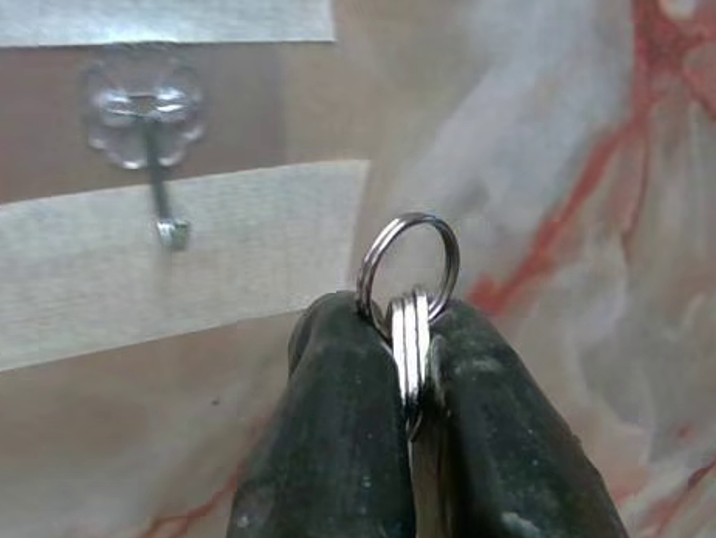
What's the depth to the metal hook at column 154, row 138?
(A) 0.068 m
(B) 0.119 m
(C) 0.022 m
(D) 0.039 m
B
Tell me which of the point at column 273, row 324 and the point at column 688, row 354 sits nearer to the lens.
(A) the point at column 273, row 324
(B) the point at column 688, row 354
A
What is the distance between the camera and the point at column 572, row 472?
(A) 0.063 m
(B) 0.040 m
A
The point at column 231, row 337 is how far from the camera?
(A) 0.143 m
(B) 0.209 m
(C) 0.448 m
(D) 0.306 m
A
